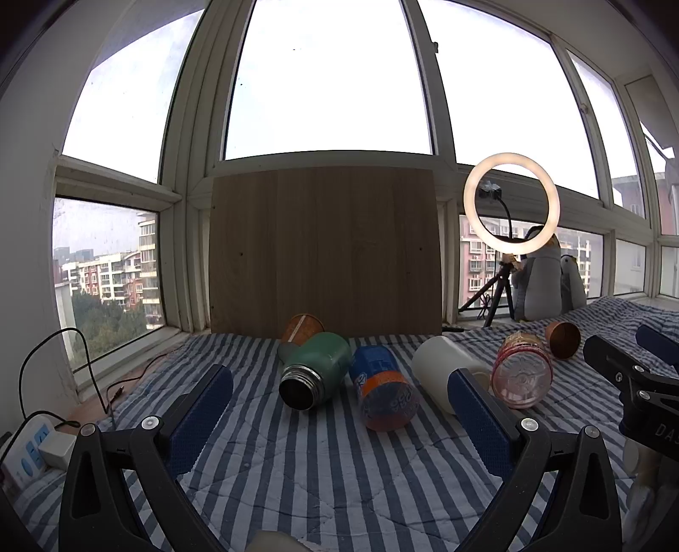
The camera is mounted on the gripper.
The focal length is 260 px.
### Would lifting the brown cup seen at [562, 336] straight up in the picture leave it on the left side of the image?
no

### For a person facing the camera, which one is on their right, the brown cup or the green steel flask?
the green steel flask

